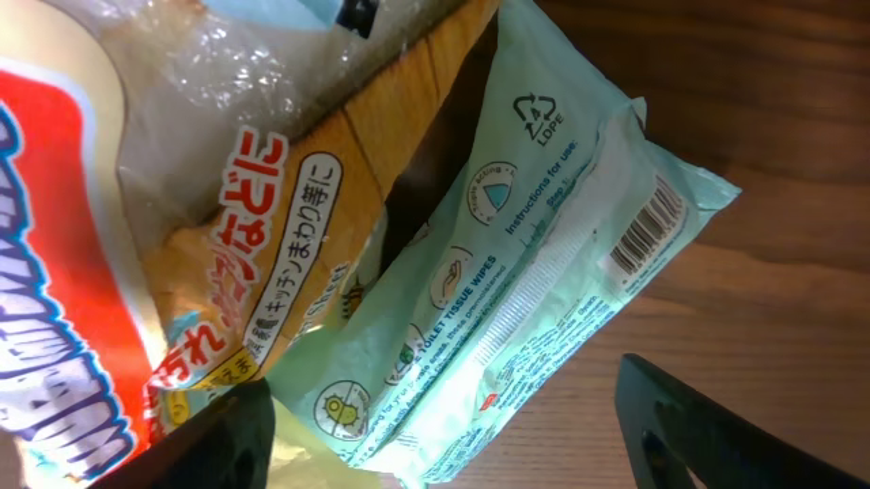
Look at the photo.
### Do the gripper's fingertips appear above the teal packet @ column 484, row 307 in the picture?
No.

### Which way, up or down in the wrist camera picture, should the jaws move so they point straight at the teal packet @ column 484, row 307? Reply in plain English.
In image space, the end effector points at the teal packet @ column 484, row 307 after moving up.

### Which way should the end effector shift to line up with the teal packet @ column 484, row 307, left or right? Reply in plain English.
In the photo, the teal packet @ column 484, row 307 is found to the right of the gripper.

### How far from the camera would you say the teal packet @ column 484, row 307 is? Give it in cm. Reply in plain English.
The camera is separated from the teal packet @ column 484, row 307 by 9.4 cm.

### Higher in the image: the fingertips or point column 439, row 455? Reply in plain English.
The fingertips are higher in the image.

